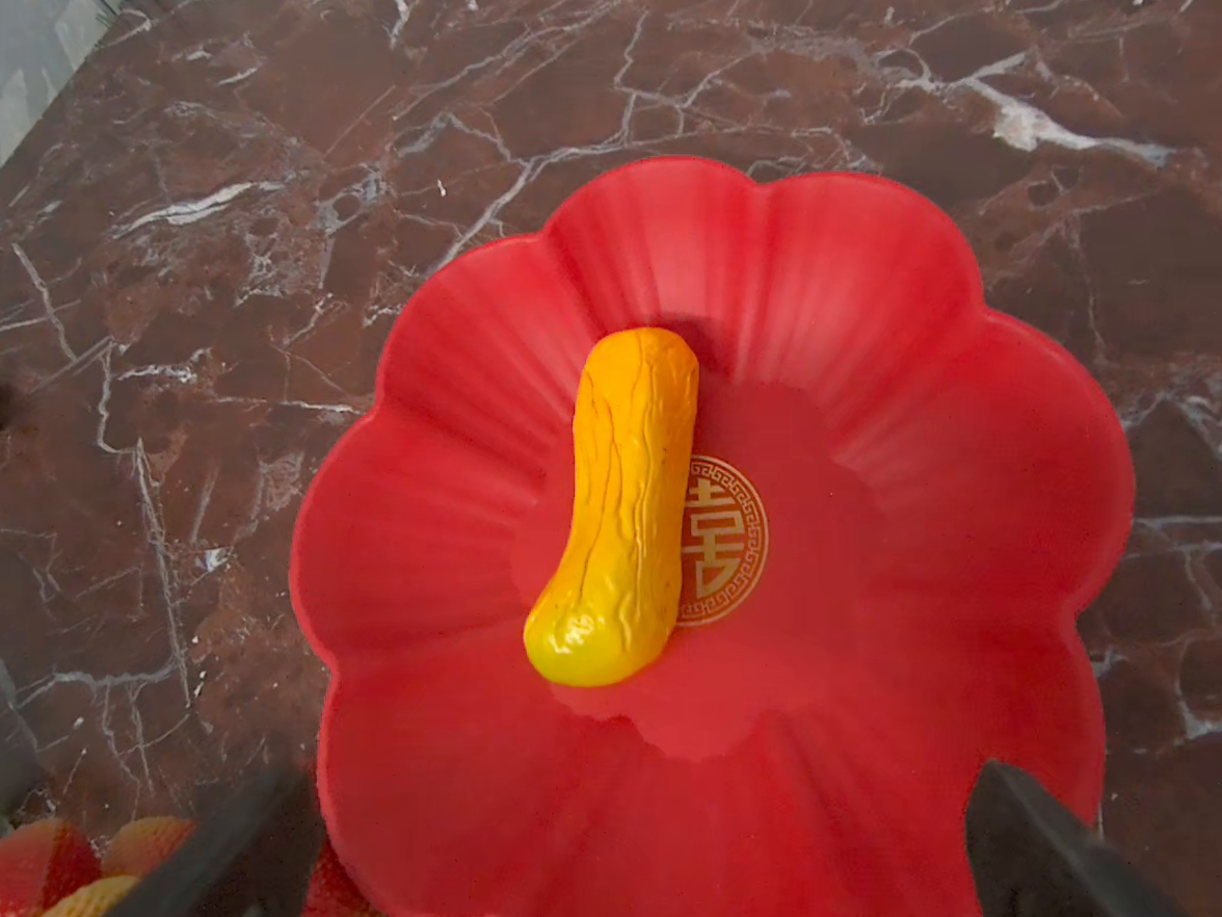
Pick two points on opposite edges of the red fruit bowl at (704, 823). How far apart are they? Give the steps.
Physical size ≈ 23.6 cm
Edge pixels: (293, 553), (1073, 628)
Apparent size = √((1073 − 293)² + (628 − 553)²) = 784 px
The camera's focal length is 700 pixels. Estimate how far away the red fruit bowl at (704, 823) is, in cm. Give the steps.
Depth = focal length × physical size ÷ apparent size = 700 × 23.6 ÷ 784 = 21.1 cm
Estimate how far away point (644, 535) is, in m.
0.222
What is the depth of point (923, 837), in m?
0.169
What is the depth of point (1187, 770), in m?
0.195
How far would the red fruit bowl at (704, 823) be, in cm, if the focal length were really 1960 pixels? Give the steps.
Depth = focal length × physical size ÷ apparent size = 1960 × 23.6 ÷ 784 = 59.0 cm
